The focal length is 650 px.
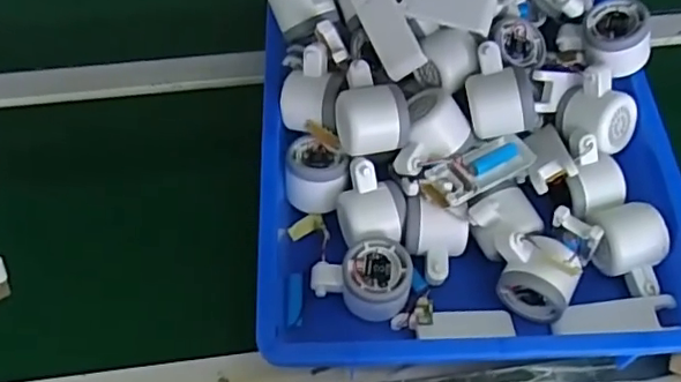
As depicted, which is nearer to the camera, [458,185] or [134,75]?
[458,185]

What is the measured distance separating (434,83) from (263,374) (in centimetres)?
30.3

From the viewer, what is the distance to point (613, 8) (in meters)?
0.613

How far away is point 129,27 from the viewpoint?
0.875 metres

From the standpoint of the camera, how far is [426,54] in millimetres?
594

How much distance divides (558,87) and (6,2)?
67.1cm

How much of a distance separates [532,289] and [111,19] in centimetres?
64.3

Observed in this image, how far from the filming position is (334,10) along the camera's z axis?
643 mm

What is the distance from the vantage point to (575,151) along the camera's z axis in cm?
59.2

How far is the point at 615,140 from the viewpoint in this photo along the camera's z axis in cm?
60.1

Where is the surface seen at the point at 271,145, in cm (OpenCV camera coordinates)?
(-6.1, -4.0, 58.6)

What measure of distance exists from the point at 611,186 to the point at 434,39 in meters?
0.210

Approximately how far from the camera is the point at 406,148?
1.911 ft

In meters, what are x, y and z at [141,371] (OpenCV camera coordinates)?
(-0.165, 0.150, 0.547)

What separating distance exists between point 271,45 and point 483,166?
0.788ft

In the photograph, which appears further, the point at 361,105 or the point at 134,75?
the point at 134,75

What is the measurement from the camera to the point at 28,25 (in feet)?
2.740

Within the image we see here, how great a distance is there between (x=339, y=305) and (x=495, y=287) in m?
0.137

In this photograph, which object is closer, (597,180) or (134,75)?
(597,180)

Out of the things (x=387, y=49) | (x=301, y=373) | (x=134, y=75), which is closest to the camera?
(x=301, y=373)

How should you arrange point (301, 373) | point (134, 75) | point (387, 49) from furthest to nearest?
point (134, 75)
point (387, 49)
point (301, 373)

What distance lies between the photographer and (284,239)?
604 millimetres

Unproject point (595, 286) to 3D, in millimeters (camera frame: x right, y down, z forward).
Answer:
(231, 87, 588)
